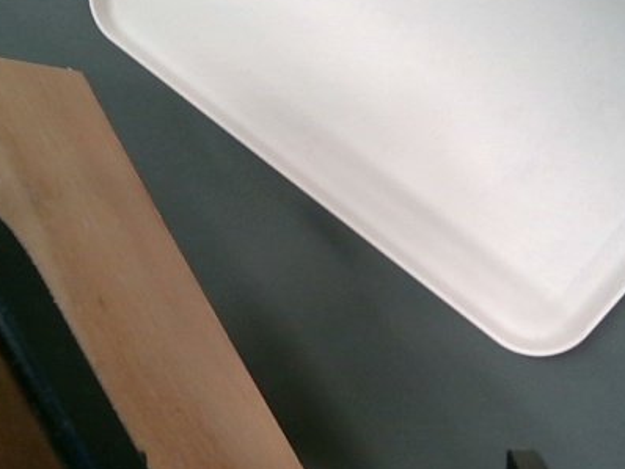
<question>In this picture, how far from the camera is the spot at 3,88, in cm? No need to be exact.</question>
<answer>21 cm</answer>
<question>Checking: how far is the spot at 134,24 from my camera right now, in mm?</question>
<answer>417 mm</answer>
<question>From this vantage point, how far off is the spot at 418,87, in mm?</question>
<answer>344 mm</answer>
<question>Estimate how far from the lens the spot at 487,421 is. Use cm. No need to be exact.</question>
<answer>36 cm</answer>
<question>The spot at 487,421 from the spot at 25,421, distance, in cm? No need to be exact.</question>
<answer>28 cm</answer>
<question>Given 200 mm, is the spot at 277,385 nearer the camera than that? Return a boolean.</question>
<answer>false</answer>
